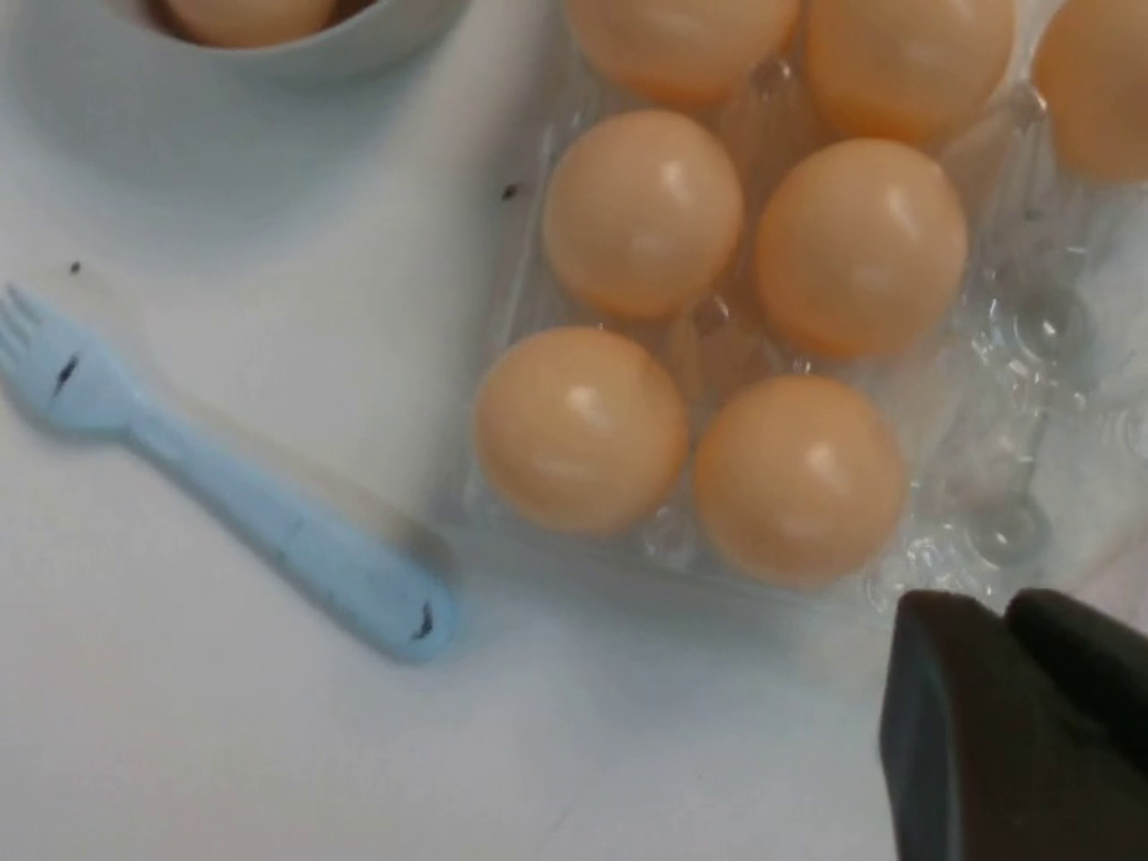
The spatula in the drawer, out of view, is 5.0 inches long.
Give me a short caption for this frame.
Eggs and a fork on a white surface
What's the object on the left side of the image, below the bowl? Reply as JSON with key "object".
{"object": "light blue fork"}
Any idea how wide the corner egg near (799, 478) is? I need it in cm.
About 4.3cm, judging by the image.
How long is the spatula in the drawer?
5.0 inches
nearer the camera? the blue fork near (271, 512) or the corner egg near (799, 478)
The corner egg, it seems.
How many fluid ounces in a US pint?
16 fluid ounces
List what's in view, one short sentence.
There are brown eggs in a clear plastic tray, a light blue fork, part of a bowl with something round and brown in it, and dark gripper fingers.
